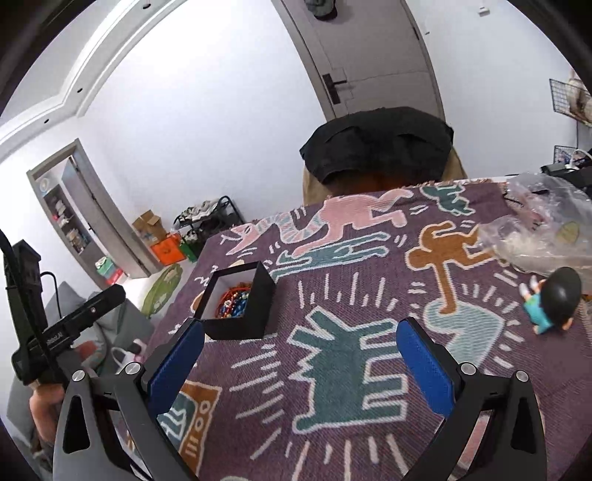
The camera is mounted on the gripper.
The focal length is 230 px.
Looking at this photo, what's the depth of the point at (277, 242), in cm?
It's roughly 51 centimetres from the lens.
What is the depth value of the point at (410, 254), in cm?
The camera is 34 centimetres from the point at (410, 254).
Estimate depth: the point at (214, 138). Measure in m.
Depth: 1.59 metres.
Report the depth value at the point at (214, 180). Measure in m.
Roughly 1.86 metres.
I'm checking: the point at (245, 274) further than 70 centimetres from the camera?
no
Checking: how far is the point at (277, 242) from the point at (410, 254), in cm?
Estimated: 29 centimetres.
